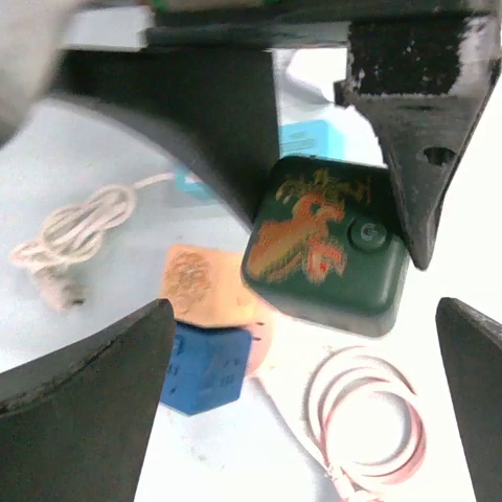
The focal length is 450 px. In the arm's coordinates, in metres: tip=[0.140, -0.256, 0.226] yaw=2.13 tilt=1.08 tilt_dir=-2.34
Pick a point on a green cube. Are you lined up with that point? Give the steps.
Green cube: at (326, 253)
Where the gripper would land if lowered vertically: (311, 305)
Error right in the image ~ 0.005 m
Error up in the image ~ 0.018 m
Image right, in the arm's axes = (cos(yaw), sin(yaw)) = (cos(2.13), sin(2.13)) = (-0.531, 0.848)
Image up, in the arm's axes = (-sin(yaw), cos(yaw)) = (-0.848, -0.531)
Move = error right * image right + error up * image up = 0.005 * (-0.531, 0.848) + 0.018 * (-0.848, -0.531) = (-0.018, -0.005) m
Goal = tip + move = (0.140, -0.256) + (-0.018, -0.005) = (0.122, -0.261) m
Distance to move = sqrt((-0.018)**2 + (-0.005)**2) = 0.019 m
Lined up (within 0.02 m)? 0.019 < 0.02, so yes
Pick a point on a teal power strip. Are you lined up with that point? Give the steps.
Teal power strip: at (311, 138)
Where the gripper would land if lowered vertically: (311, 305)
Error right in the image ~ -0.081 m
Error up in the image ~ 0.143 m
Image right, in the arm's axes = (cos(yaw), sin(yaw)) = (cos(2.13), sin(2.13)) = (-0.531, 0.848)
Image up, in the arm's axes = (-sin(yaw), cos(yaw)) = (-0.848, -0.531)
Move = error right * image right + error up * image up = -0.081 * (-0.531, 0.848) + 0.143 * (-0.848, -0.531) = (-0.078, -0.145) m
Goal = tip + move = (0.140, -0.256) + (-0.078, -0.145) = (0.062, -0.401) m
Distance to move = sqrt((-0.078)**2 + (-0.145)**2) = 0.165 m
Lined up (within 0.02 m)? 0.165 >= 0.02, so no
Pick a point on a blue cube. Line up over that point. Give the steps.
Blue cube: at (209, 355)
Where the gripper would land if lowered vertically: (311, 305)
Error right in the image ~ -0.138 m
Error up in the image ~ -0.029 m
Image right, in the arm's axes = (cos(yaw), sin(yaw)) = (cos(2.13), sin(2.13)) = (-0.531, 0.848)
Image up, in the arm's axes = (-sin(yaw), cos(yaw)) = (-0.848, -0.531)
Move = error right * image right + error up * image up = -0.138 * (-0.531, 0.848) + (-0.029) * (-0.848, -0.531) = (0.098, -0.102) m
Goal = tip + move = (0.140, -0.256) + (0.098, -0.102) = (0.238, -0.358) m
Distance to move = sqrt(0.098**2 + (-0.102)**2) = 0.141 m
Lined up already (within 0.02 m)? 0.141 >= 0.02, so no
